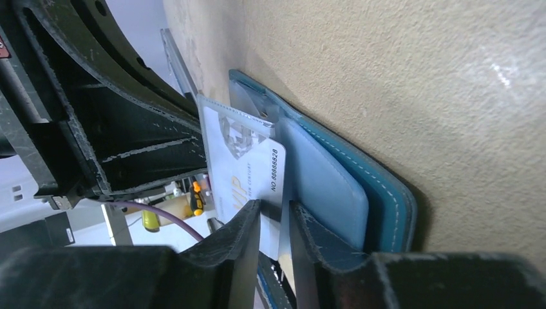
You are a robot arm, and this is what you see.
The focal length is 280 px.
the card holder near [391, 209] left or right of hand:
Right.
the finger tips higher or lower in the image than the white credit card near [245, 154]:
Lower.
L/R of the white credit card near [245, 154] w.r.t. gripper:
Left.
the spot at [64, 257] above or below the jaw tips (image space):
Below.
